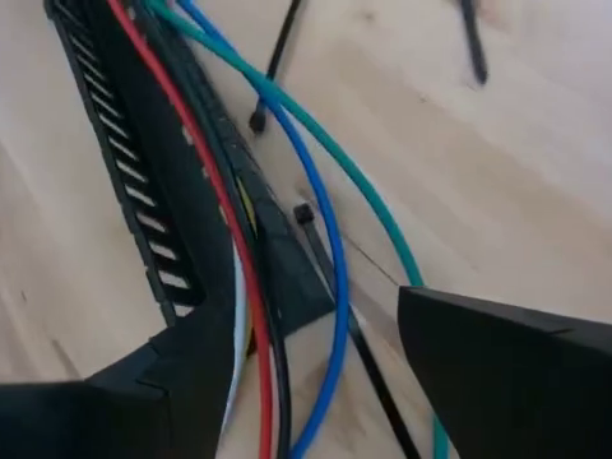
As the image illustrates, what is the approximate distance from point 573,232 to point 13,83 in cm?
31.9

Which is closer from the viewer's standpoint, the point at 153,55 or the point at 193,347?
the point at 193,347

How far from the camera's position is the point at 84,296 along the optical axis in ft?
0.65

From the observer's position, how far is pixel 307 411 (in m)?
0.16

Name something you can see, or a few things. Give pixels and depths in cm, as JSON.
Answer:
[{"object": "stiff black ziptie", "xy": [318, 249], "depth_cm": 17.9}]

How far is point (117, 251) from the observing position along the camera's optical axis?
0.20 meters

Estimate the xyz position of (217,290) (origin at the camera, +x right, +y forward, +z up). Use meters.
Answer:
(-0.040, 0.182, -0.027)

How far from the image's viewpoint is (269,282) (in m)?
0.17

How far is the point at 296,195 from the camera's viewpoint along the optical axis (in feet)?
0.62

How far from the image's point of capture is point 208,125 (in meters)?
0.17

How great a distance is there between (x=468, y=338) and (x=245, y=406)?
0.12m

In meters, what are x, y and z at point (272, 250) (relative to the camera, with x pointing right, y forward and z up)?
(-0.014, 0.169, -0.009)

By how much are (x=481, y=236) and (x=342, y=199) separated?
0.191 ft

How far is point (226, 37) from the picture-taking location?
22.7 centimetres

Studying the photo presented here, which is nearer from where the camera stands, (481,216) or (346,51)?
(481,216)

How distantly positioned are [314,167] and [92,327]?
0.13 meters

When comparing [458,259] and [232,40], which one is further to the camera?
[232,40]

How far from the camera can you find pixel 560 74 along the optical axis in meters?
0.18
